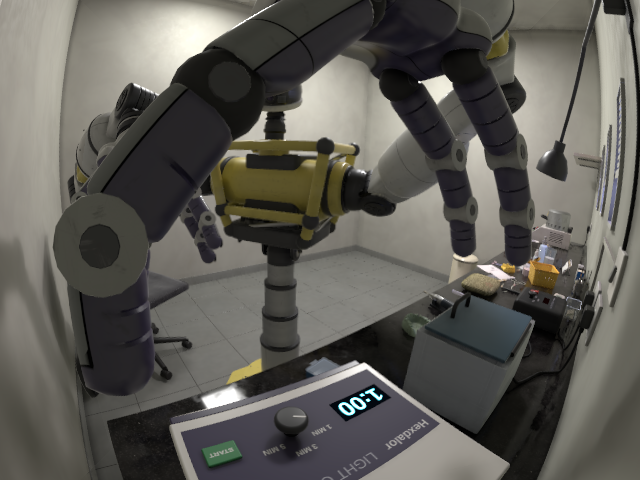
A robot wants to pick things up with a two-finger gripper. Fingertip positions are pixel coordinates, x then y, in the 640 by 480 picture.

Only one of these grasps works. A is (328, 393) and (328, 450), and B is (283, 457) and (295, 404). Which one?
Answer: B

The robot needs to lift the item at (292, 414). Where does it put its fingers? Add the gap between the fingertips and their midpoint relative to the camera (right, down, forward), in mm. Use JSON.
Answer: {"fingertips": [[260, 427], [322, 429]], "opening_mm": 47, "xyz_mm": [-22, 143, 202]}

